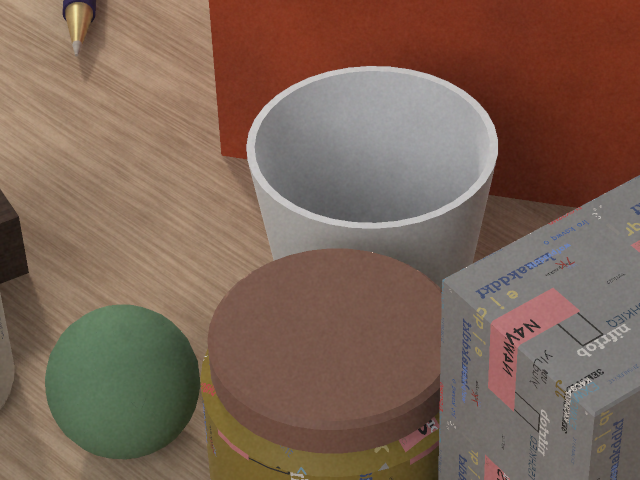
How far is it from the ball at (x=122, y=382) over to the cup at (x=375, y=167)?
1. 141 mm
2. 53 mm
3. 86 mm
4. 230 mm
1.
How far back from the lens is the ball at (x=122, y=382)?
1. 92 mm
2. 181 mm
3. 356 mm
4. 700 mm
4.
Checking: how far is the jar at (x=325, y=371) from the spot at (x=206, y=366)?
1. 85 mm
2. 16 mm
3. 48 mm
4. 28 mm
3.
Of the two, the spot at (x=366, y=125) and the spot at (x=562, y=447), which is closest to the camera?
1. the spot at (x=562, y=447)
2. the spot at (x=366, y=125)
1.
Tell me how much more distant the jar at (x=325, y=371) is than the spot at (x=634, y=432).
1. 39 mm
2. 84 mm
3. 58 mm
2.
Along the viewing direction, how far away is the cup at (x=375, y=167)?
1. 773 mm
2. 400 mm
1.
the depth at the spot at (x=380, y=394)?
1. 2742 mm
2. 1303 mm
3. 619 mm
3.
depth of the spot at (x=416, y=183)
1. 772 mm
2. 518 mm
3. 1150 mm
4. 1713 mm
1.
